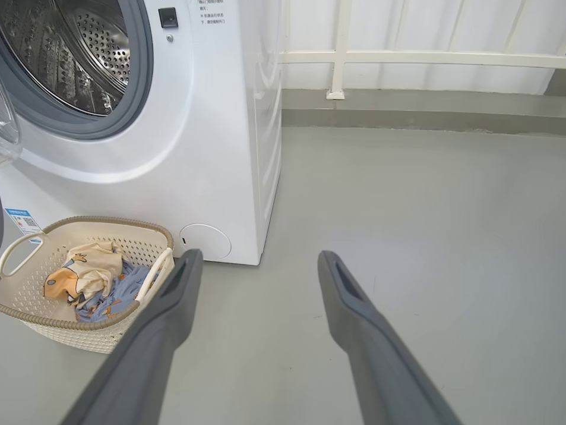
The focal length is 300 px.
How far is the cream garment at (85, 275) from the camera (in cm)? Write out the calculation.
Actual size ≈ 9.4 cm
Endpoints: (67, 260), (108, 293)
Size in the image = √((108 − 67)² + (293 − 260)²) = 53 px
Distance from the camera = focal length × actual size / size in the image = 300 × 9.4 / 53 = 53.2 cm
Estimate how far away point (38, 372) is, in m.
0.48
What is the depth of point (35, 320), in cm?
41.4
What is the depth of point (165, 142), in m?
0.46
